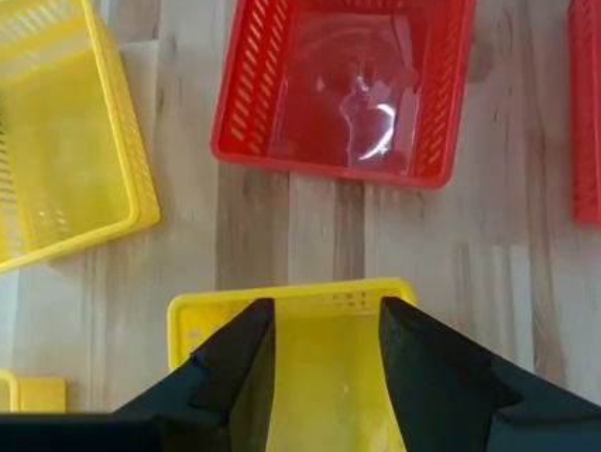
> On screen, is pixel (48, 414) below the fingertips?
Yes.
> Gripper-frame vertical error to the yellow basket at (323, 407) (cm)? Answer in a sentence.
You'd move 11.8 centimetres down.
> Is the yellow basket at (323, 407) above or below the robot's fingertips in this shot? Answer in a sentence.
In the shot, the yellow basket at (323, 407) is below the robot's fingertips.
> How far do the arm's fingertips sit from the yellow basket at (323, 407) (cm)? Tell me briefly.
roughly 16.2 centimetres
